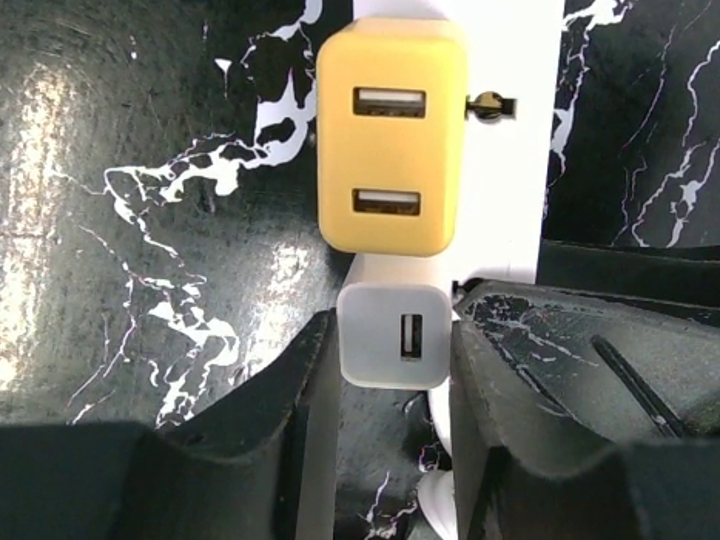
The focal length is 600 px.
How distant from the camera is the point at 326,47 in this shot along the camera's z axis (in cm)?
9.9

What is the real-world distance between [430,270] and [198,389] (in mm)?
98

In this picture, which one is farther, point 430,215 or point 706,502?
point 430,215

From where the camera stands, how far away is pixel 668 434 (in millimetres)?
154

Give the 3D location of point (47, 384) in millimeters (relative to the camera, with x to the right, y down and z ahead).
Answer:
(-93, 34, 187)

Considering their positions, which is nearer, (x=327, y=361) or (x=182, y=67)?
(x=327, y=361)

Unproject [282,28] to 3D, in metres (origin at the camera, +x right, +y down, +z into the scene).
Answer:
(-0.021, -0.065, 0.162)

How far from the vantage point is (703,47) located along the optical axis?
19.5cm

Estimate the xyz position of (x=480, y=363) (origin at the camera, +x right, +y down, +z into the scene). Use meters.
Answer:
(0.023, 0.018, 0.115)

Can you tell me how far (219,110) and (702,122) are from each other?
0.168 meters

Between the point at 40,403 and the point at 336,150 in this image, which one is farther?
the point at 40,403

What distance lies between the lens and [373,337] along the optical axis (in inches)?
5.62

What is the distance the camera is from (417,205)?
0.109 m

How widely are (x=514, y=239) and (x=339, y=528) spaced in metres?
0.147

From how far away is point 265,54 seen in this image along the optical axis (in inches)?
6.44

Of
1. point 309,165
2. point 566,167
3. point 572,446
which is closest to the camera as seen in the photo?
point 572,446

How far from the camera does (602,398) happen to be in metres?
0.157

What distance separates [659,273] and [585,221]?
0.042 metres

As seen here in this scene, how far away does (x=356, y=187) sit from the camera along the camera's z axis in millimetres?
108

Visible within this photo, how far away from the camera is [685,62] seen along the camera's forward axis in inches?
7.69

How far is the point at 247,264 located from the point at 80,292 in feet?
0.154

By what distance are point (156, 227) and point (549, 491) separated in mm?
139

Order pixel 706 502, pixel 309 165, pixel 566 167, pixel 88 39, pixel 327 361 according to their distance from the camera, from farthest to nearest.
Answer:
1. pixel 566 167
2. pixel 309 165
3. pixel 88 39
4. pixel 327 361
5. pixel 706 502
